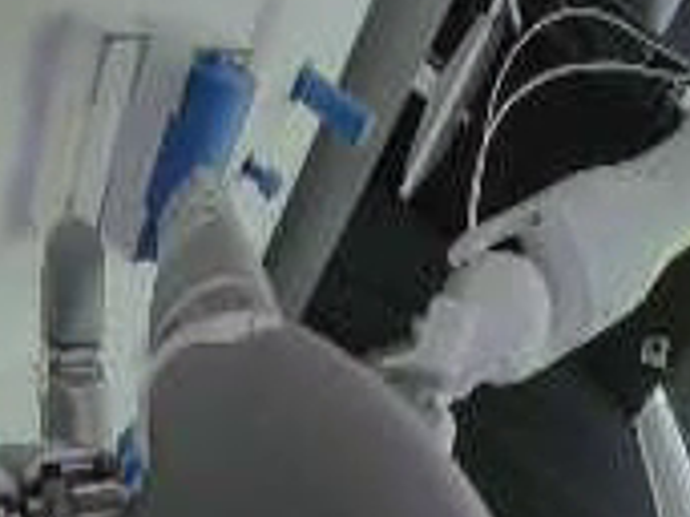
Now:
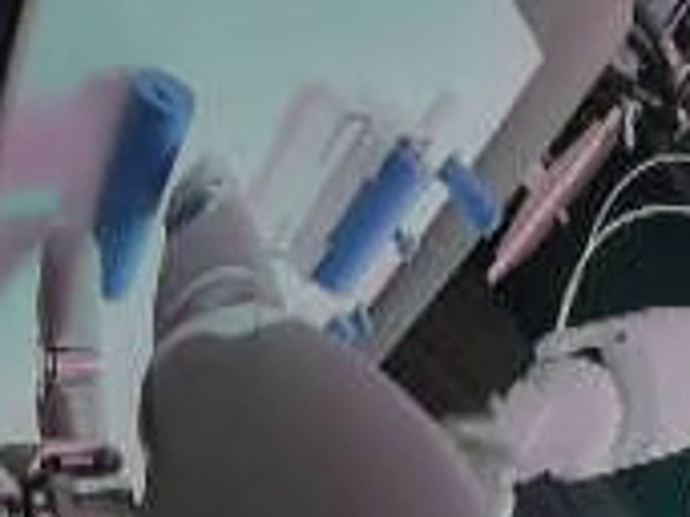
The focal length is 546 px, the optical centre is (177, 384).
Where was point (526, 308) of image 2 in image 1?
[436, 215]
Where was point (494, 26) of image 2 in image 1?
out of view
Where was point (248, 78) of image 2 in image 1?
out of view
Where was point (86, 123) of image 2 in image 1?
out of view
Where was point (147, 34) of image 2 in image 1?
out of view
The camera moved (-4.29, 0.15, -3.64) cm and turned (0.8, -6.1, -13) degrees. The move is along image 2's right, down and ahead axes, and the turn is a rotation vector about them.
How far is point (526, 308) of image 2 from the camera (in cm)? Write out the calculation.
Same point in image 1: (436, 215)
Lens distortion: too large to triangulate
Depth: about 227.7 cm
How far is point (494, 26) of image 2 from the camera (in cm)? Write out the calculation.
Same point in image 1: out of view, so can't triangulate
Depth: about 22.6 cm
